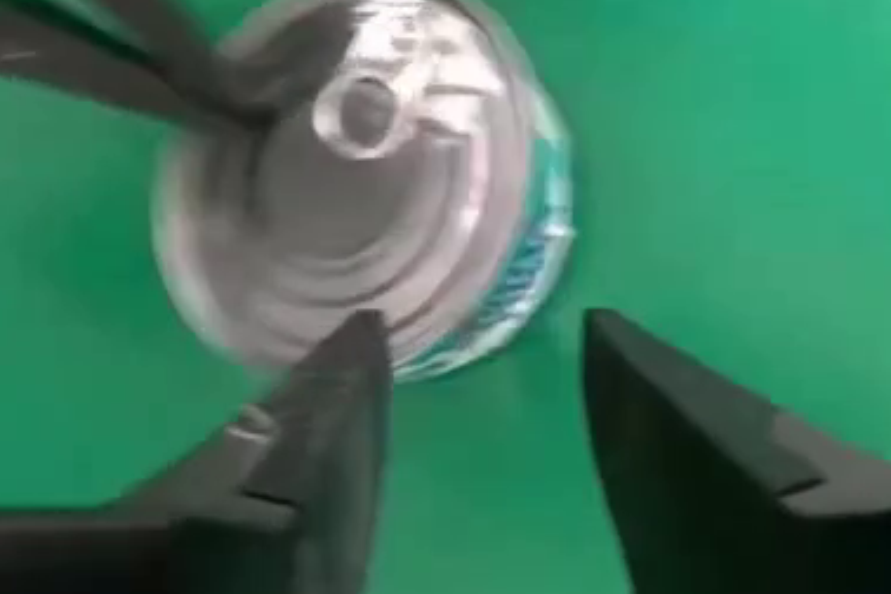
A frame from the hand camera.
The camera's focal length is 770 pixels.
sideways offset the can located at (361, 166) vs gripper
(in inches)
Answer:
left 1.0 inches
